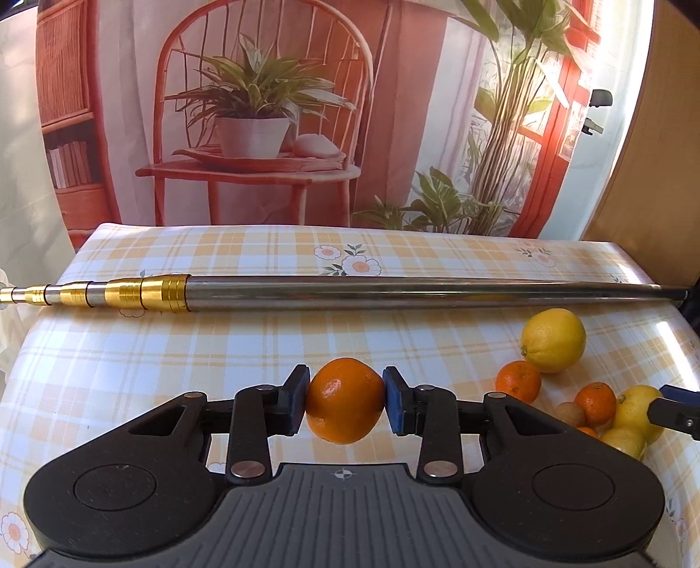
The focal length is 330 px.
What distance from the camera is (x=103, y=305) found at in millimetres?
225

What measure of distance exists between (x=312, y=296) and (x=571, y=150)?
0.726 m

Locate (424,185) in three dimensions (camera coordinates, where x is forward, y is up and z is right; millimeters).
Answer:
(649, 231, 171)

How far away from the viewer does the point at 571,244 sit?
446 millimetres

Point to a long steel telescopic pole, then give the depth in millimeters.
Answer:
(394, 293), 262 millimeters

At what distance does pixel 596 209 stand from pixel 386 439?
0.682 m

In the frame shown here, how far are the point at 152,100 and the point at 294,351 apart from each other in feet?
1.839

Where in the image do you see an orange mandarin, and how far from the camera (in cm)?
(344,400), 12.2 cm

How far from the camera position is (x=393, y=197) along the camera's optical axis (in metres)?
0.668

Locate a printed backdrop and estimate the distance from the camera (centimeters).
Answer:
(263,109), 50.7 centimeters

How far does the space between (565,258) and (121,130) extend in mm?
816

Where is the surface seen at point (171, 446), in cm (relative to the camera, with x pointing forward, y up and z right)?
(6.2, -3.5, -4.0)

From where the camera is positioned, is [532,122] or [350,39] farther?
[532,122]

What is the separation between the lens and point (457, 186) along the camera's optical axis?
64.5 cm

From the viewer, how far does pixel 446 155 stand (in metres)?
0.600

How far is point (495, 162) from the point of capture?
0.604m

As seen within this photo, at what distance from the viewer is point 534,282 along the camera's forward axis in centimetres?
28.9

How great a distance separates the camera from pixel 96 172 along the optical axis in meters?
0.513

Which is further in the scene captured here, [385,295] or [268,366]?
[385,295]

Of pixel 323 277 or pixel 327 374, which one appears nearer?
pixel 327 374
